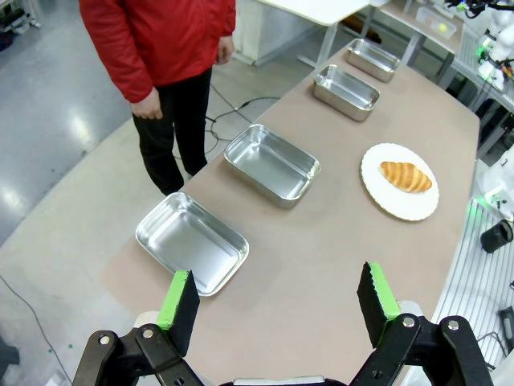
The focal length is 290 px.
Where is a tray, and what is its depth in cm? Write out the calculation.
Location: (181, 233)
Endpoints: (169, 270), (213, 215)
Apparent size = √((213 − 169)² + (270 − 215)²) = 70 px
Physical size ≈ 12.9 cm
Depth = focal length × physical size / apparent size = 290 × 12.9 / 70 = 53.4 cm
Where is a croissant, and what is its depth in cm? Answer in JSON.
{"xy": [402, 174], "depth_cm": 63.8}
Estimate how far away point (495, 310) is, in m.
0.665
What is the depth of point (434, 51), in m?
2.803
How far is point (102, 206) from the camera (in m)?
1.521
